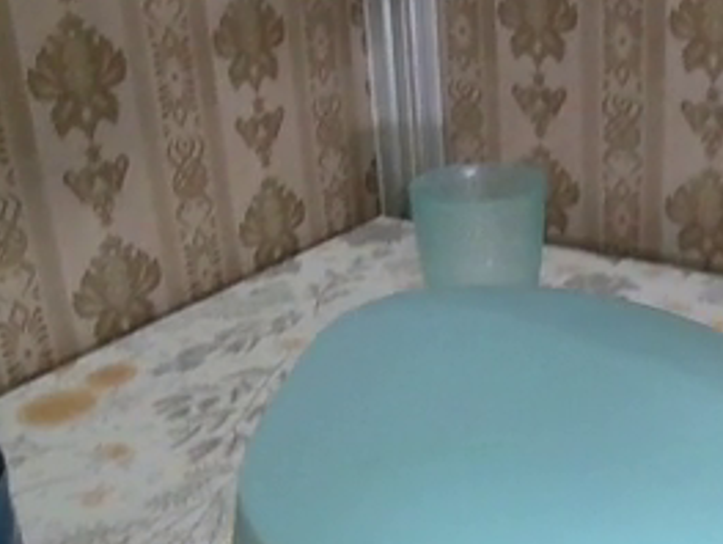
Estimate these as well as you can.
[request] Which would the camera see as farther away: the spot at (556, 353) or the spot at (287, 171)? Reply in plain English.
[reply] It's the spot at (287, 171).
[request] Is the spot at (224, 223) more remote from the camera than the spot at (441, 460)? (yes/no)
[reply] yes
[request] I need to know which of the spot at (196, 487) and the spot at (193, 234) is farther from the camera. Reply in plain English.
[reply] That's the spot at (193, 234).
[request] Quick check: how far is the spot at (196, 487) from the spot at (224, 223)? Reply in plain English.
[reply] About 28.4 cm.
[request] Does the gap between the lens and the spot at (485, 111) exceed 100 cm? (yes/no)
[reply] no
